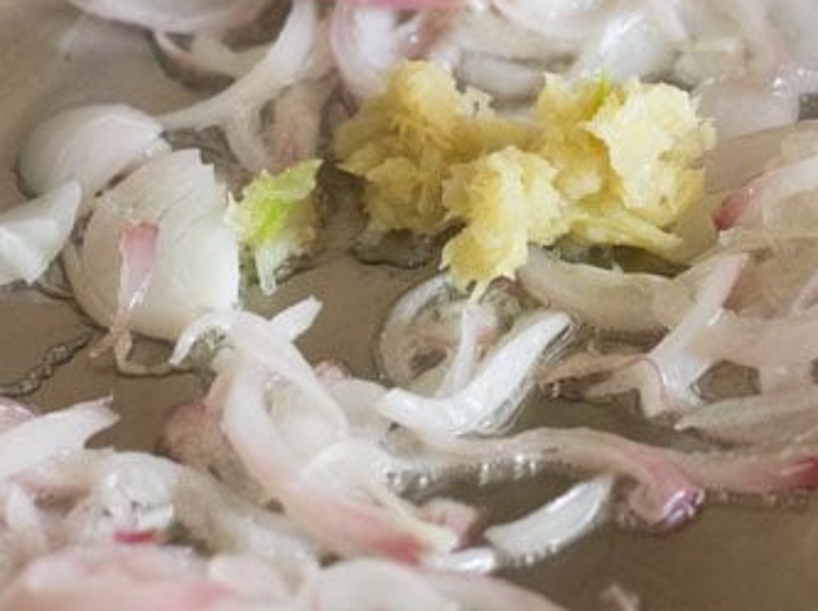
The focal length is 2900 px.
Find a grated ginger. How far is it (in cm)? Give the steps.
Location: (524, 165)
Endpoints: (337, 160), (701, 170)
Apparent size = sqrt((701 - 337)^2 + (170 - 160)^2) = 364 px
True size: about 5.1 cm
Distance from the camera = focal length * true size / apparent size = 2900 * 5.1 / 364 = 40.6 cm
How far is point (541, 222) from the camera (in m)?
0.403
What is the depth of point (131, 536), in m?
0.376
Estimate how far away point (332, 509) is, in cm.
37.5
